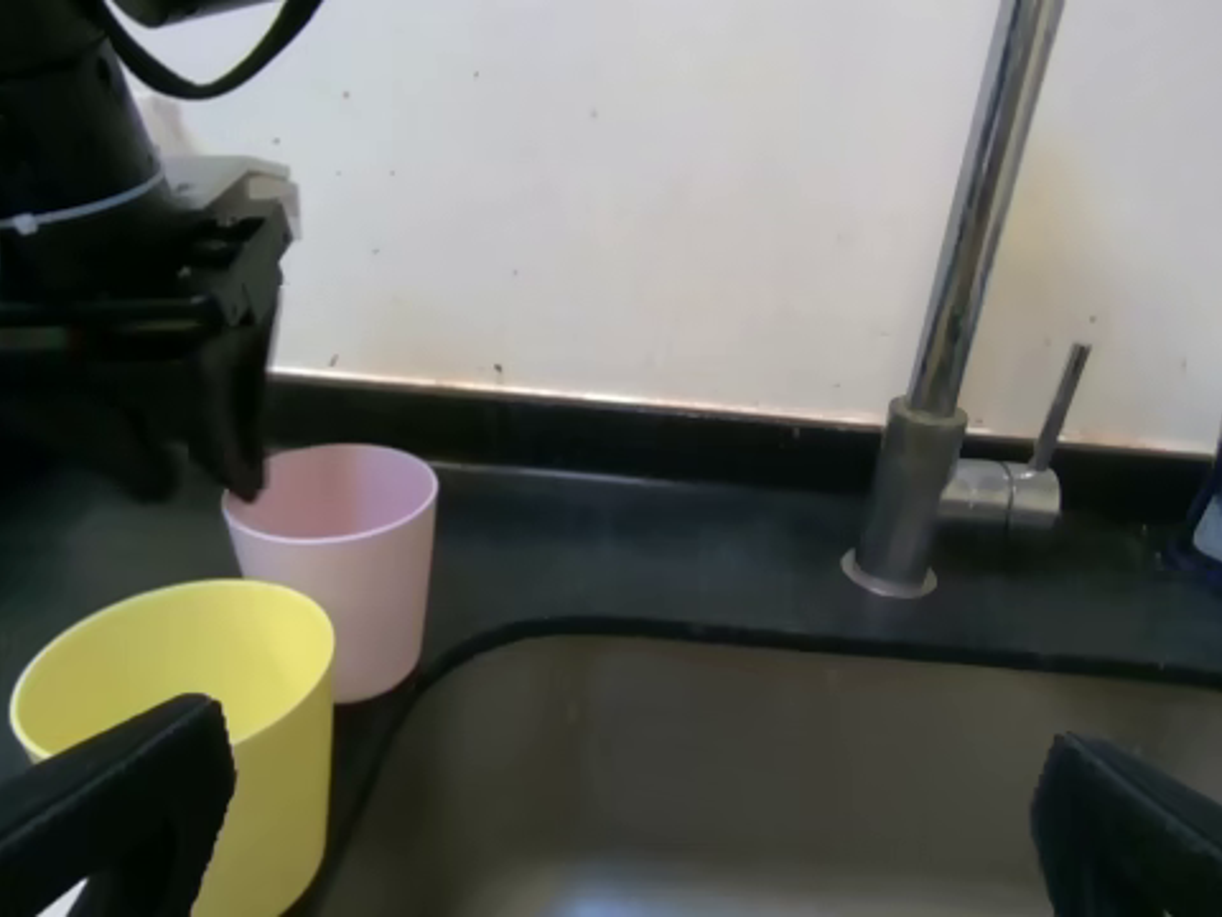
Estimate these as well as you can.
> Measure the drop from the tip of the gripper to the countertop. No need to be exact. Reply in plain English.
The tips are 17 cm up.
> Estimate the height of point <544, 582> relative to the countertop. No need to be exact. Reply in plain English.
It's 0 cm up.
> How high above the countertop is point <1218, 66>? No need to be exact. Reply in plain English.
It's 25 cm up.
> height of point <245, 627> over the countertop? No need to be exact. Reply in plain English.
Its height is 7 cm.
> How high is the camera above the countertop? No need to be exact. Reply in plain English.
It's 24 cm up.
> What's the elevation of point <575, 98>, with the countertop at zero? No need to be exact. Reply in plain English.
Its height is 21 cm.
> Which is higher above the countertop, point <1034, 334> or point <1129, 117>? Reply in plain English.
It's point <1129, 117>.
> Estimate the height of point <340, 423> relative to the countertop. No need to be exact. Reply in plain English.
Its height is 2 cm.
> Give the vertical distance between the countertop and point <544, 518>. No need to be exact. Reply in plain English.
It's 0 cm up.
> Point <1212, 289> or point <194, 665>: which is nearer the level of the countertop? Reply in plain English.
It's point <194, 665>.
